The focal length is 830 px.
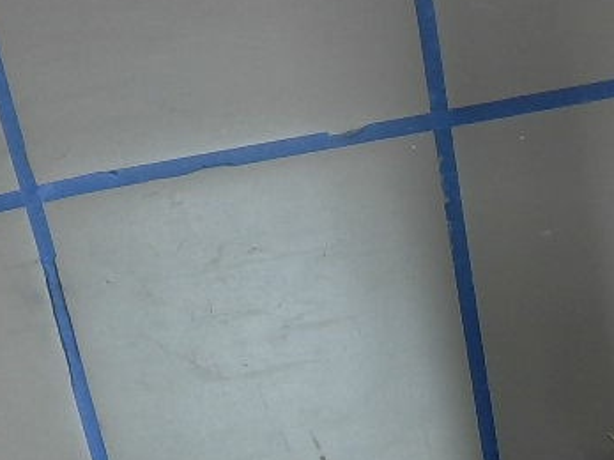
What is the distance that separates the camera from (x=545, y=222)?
468mm

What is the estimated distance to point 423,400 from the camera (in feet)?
1.613

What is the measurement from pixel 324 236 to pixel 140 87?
0.432 feet

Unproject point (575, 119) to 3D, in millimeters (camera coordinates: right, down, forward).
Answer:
(149, -62, 458)

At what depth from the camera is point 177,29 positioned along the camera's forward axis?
1.541ft

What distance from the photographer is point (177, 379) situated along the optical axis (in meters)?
0.503

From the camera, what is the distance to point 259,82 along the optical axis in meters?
0.470

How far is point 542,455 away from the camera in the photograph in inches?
19.32

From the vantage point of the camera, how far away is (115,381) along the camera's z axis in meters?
0.506

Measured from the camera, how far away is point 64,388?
510 millimetres

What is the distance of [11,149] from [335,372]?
22.7 centimetres

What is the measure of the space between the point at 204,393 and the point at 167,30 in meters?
0.211

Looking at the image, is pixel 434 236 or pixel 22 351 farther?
pixel 22 351

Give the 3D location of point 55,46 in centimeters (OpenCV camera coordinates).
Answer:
(-13.8, -10.1, 47.7)

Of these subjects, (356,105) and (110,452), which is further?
(110,452)

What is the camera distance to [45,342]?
1.660ft

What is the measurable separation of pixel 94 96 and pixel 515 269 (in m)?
0.259

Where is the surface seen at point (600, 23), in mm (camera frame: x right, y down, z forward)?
(159, -112, 449)

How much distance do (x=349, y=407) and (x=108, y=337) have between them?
15.1 cm

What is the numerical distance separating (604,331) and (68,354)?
321mm
